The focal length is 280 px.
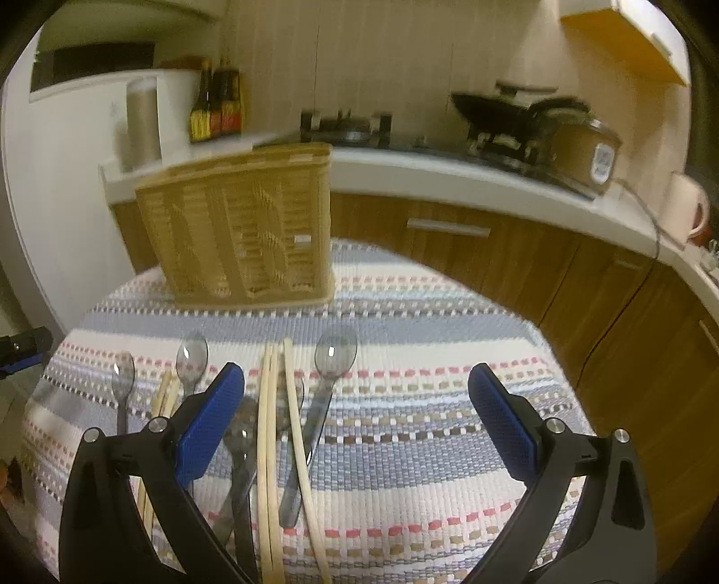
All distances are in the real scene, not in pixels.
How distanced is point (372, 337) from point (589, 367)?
0.809 m

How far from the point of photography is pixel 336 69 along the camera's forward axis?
685 millimetres

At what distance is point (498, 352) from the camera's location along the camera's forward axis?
23.3cm

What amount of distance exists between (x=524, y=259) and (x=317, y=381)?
44.2cm

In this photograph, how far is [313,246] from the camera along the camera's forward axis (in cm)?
23.5

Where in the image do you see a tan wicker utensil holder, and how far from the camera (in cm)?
[243,229], 21.2 cm

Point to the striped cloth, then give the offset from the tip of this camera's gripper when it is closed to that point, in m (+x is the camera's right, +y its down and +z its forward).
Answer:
(405, 427), offset (0.032, 0.060, 0.051)

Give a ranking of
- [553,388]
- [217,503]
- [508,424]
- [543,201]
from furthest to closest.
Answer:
[543,201], [553,388], [217,503], [508,424]

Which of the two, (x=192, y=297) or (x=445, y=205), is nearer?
(x=192, y=297)

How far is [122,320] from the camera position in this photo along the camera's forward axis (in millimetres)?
238

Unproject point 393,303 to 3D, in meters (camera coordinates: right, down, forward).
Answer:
(0.036, 0.010, 0.282)

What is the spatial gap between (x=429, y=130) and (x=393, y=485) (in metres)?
0.968

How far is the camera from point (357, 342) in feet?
0.786

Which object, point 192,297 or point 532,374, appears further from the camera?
point 192,297

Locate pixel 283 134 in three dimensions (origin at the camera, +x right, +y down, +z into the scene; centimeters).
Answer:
(-18.7, -39.2, 59.1)

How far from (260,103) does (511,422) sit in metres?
1.052

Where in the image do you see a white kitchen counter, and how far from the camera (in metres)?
(450, 175), 0.359 metres

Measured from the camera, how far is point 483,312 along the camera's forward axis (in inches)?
10.69

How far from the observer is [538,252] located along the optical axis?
440mm

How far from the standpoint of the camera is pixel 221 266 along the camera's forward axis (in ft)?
0.761
